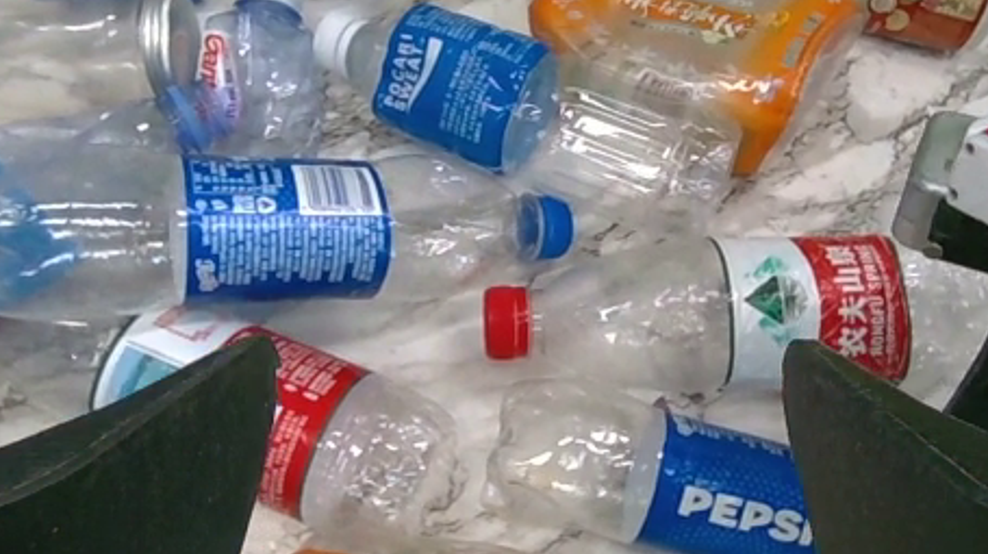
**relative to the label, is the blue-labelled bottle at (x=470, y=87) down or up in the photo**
Up.

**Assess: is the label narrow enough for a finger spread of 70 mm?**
Yes.

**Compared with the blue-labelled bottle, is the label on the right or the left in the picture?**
Left.

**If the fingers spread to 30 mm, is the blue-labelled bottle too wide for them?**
Yes.

